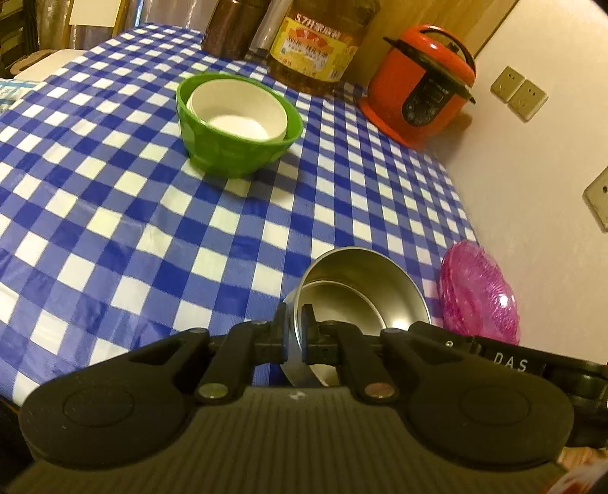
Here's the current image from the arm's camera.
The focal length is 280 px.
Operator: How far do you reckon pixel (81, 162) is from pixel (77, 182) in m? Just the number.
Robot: 0.032
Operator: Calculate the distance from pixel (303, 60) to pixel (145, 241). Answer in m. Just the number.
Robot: 0.462
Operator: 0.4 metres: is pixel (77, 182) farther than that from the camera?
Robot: no
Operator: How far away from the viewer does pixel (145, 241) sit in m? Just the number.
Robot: 0.226
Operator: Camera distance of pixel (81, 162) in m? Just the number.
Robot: 0.234
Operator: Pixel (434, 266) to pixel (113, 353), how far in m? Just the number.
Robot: 0.404
